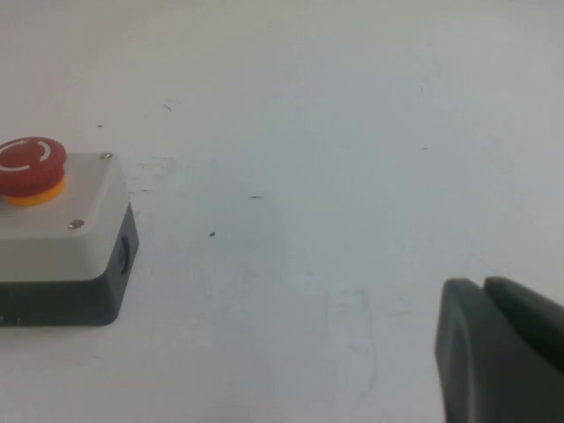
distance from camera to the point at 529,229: 336 mm.
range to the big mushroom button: 251 mm.
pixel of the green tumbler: Not in the image.
